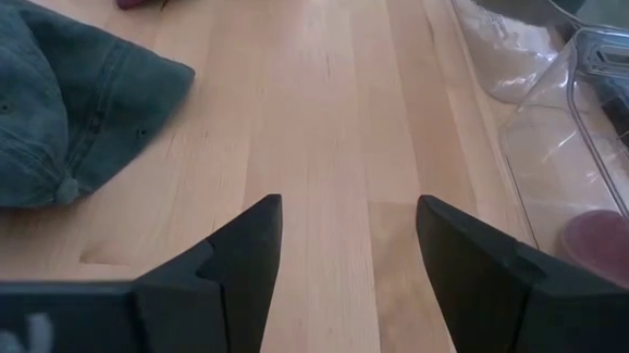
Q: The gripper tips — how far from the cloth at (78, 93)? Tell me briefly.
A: The straight-line distance between the gripper tips and the cloth at (78, 93) is 9.5 inches.
